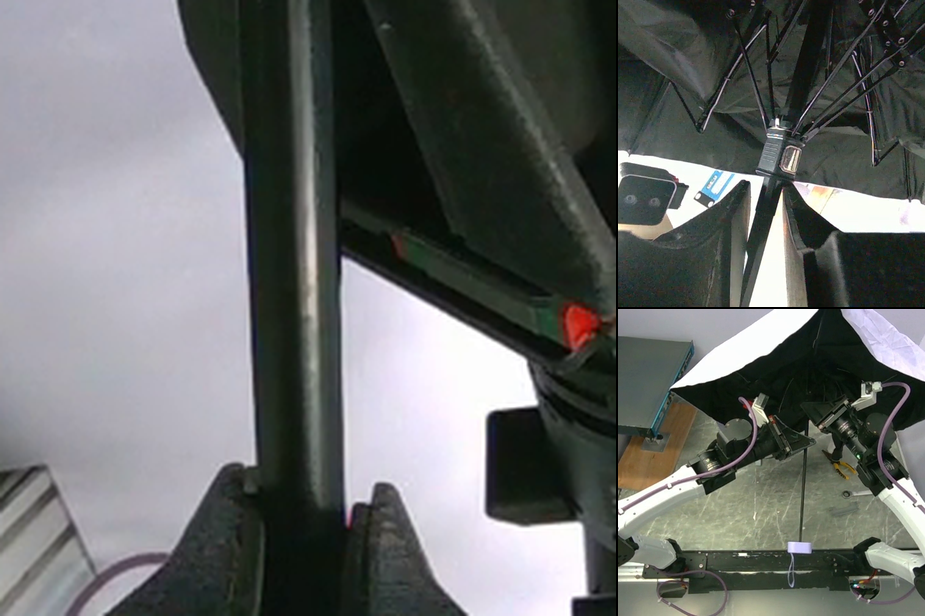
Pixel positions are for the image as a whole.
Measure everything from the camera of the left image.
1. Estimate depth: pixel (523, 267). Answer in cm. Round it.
13 cm
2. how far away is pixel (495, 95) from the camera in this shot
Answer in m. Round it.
0.11 m
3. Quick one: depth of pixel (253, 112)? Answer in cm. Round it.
11 cm
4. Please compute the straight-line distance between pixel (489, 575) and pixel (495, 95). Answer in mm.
638 mm
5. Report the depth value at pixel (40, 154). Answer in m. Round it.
0.68 m
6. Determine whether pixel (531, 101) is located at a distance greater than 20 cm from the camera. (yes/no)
no
